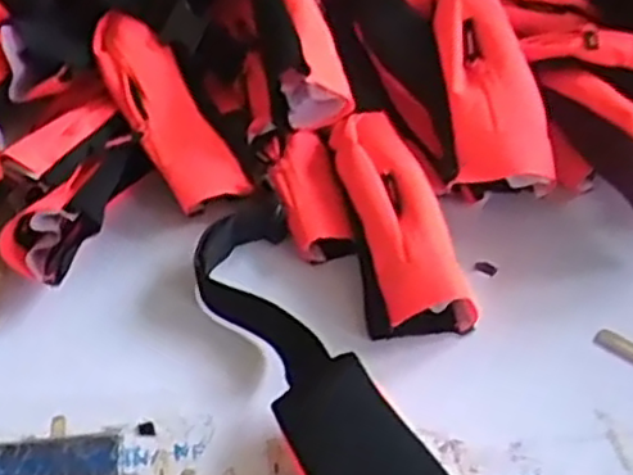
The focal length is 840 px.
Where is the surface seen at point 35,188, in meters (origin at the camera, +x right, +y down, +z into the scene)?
(-0.229, -0.040, 0.689)

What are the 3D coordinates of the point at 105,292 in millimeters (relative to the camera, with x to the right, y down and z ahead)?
(-176, 46, 703)

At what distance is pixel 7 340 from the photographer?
646 millimetres

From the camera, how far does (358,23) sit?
2.653 ft

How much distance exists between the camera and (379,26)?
2.648 ft

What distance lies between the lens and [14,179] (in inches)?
27.38

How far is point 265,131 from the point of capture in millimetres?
781

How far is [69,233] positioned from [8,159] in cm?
9.1

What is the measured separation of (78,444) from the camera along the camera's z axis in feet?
1.94

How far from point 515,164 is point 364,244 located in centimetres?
14.7

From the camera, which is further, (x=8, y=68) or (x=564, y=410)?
(x=8, y=68)

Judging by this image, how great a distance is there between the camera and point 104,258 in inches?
28.38

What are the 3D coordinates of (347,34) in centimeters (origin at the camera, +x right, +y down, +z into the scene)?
(2.9, -19.3, 82.0)

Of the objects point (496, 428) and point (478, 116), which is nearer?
point (496, 428)

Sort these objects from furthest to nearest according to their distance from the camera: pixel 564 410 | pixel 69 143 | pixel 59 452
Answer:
pixel 69 143 > pixel 564 410 > pixel 59 452

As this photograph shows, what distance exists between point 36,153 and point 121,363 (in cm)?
19.3

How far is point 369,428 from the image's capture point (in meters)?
0.59

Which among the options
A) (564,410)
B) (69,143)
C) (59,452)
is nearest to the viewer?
(59,452)

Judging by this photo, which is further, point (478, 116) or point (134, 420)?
point (478, 116)

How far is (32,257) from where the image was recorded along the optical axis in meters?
0.67

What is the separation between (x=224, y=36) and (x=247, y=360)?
0.32 m

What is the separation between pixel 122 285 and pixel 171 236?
0.217ft

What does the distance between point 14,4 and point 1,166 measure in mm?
209
